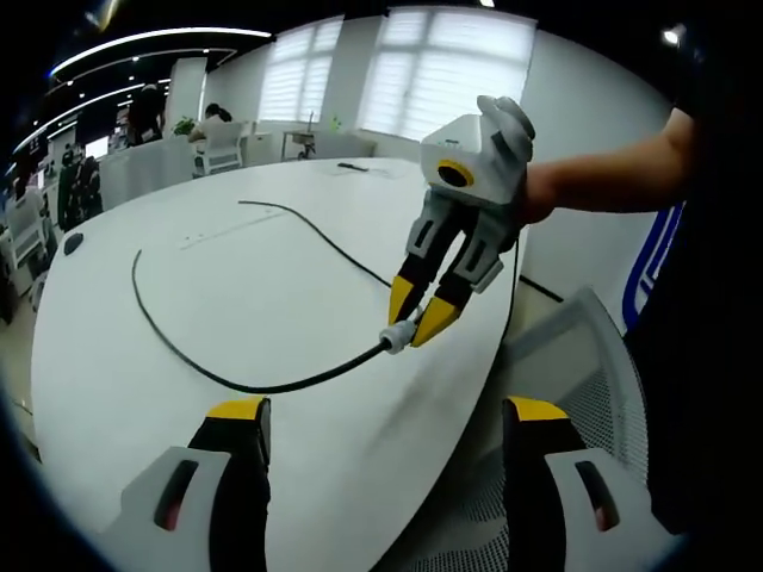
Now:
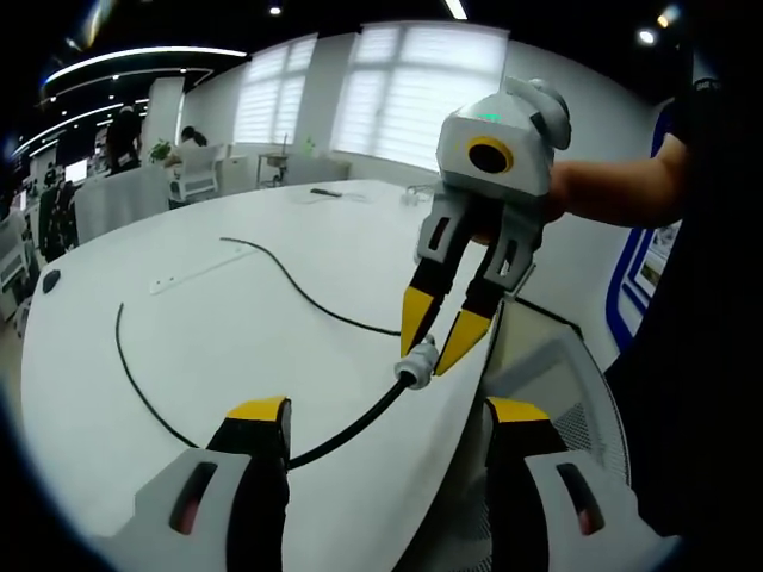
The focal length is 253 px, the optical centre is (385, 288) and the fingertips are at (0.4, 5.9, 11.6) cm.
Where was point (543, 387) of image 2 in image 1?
[564, 348]
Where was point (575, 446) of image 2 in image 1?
[595, 416]
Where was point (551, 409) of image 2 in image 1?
[571, 375]
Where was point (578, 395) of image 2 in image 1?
[600, 357]
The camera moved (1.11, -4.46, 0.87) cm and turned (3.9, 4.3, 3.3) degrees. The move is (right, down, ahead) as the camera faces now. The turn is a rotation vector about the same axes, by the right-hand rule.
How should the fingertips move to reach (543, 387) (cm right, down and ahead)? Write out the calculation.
Match in image 1: (564, 348)
Lens distortion: too large to triangulate
Depth by eye ~ 26.6 cm
Right of the camera ~ 20.6 cm
Down from the camera ~ 13.0 cm
From the fingertips = (right, down, depth) - fingertips = (20.6, 13.0, 26.6) - (0.4, 5.9, 11.6) = (20.2, 7.1, 15.0) cm
Between the fingers? no
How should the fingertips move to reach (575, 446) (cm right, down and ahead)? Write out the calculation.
Match in image 1: (595, 416)
Lens distortion: too large to triangulate
Depth by eye ~ 16.5 cm
Right of the camera ~ 19.4 cm
Down from the camera ~ 16.2 cm
From the fingertips = (right, down, depth) - fingertips = (19.4, 16.2, 16.5) - (0.4, 5.9, 11.6) = (19.0, 10.3, 4.9) cm
Between the fingers? no
